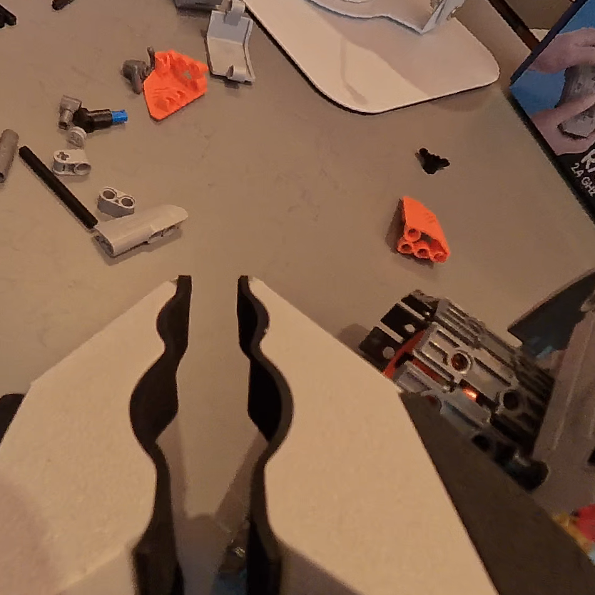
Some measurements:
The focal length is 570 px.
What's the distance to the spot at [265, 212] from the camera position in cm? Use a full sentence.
From the viewpoint of this photo, the spot at [265, 212] is 26.9 cm away.
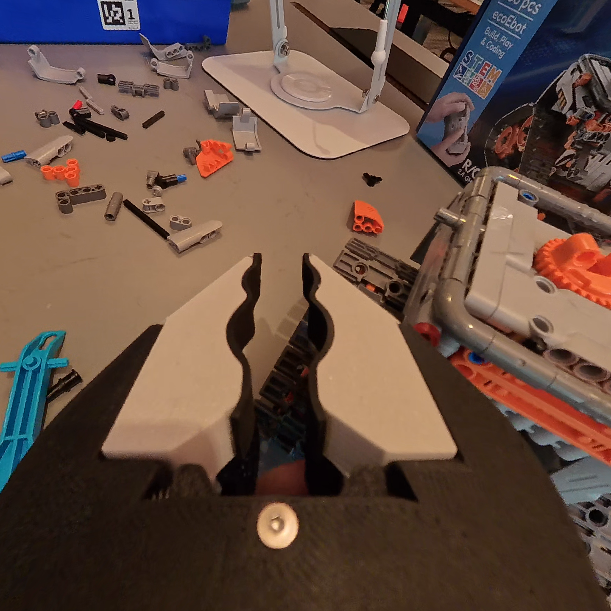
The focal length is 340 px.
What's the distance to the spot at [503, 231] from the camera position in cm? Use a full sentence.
From the viewpoint of this photo, the spot at [503, 231] is 11.9 cm away.
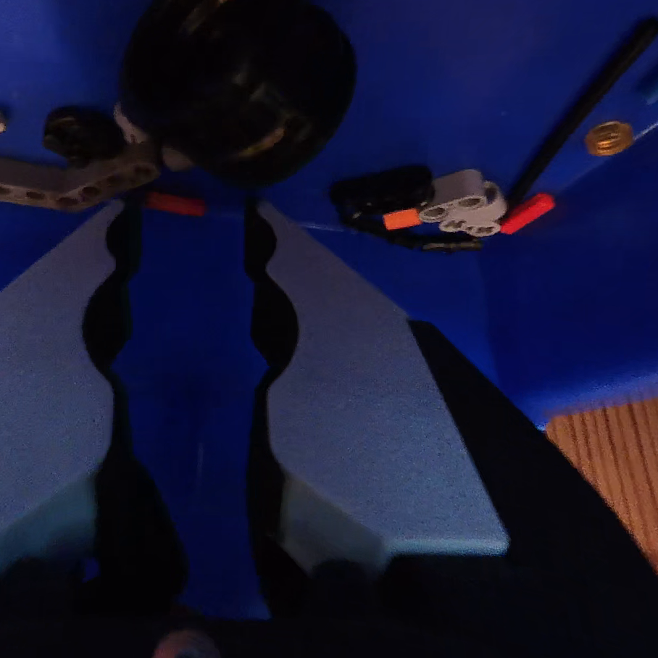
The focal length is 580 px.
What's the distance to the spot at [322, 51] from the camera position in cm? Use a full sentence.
From the viewpoint of this photo, the spot at [322, 51] is 7.7 cm away.
